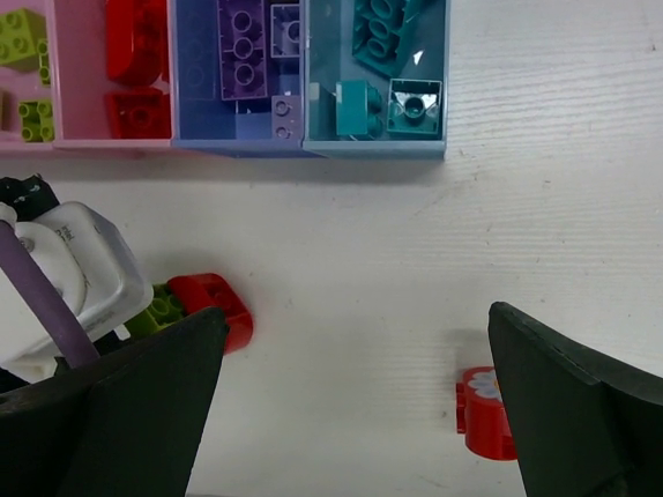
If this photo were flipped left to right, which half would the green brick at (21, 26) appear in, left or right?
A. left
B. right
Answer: B.
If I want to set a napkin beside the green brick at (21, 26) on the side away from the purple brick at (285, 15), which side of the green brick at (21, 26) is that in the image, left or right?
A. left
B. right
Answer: A.
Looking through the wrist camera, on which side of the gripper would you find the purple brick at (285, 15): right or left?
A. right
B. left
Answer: B.
